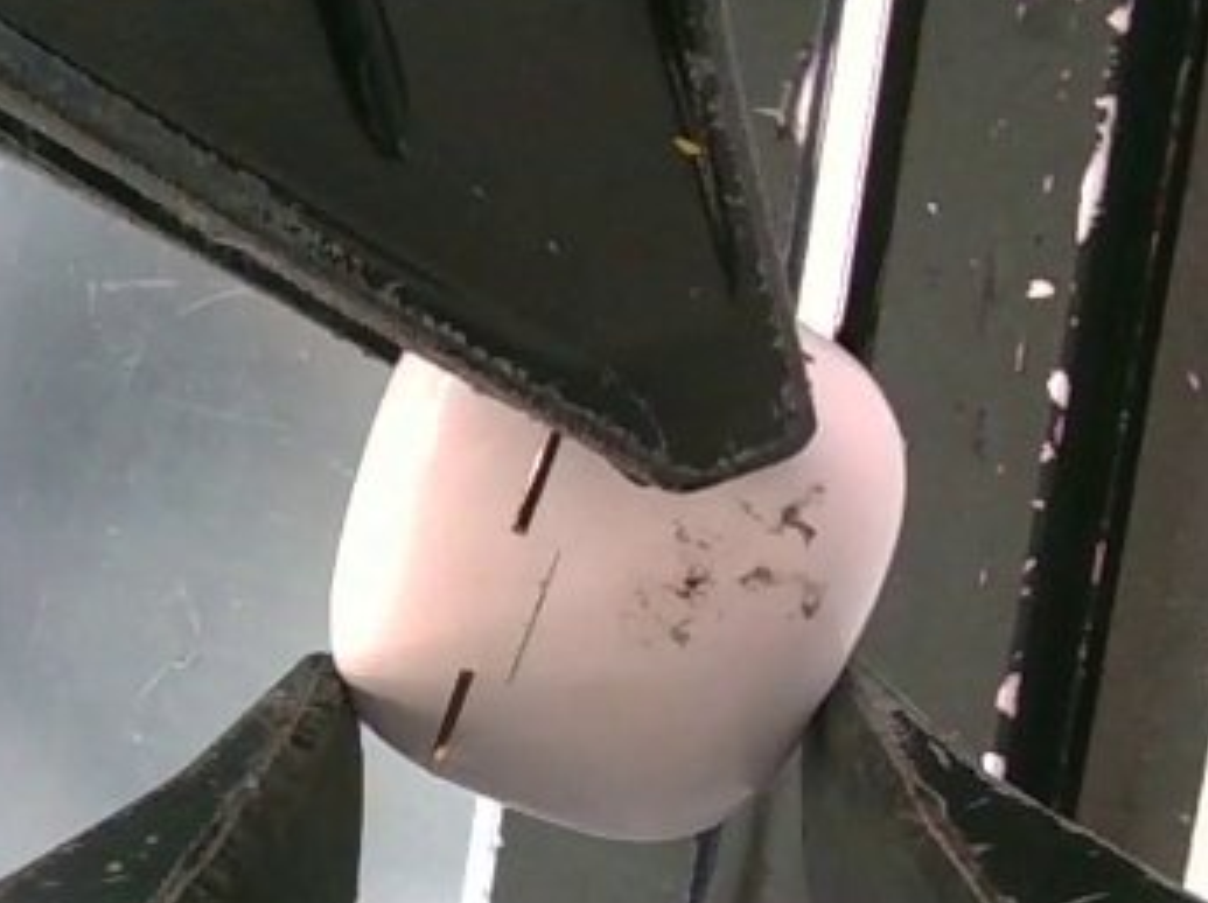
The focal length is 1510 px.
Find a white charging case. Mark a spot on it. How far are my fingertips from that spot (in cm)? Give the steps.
Where the fingertips would meet: pixel (583, 694), depth ≈ 14.9 cm
White charging case: pixel (593, 624), depth ≈ 12.2 cm
Ahead = object depth - fingertip depth = 12.2 - 14.9 = -2.7 cm
Right of the fingertips ≈ 0.1 cm
Down from the fingertips ≈ -0.9 cm
Distance = √(ahead² + right² + down²) = √((-2.7)² + 0.1² + (-0.9)²) = 2.8 cm
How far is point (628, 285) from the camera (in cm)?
10.7
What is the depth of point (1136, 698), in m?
0.25
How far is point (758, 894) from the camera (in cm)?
29.8
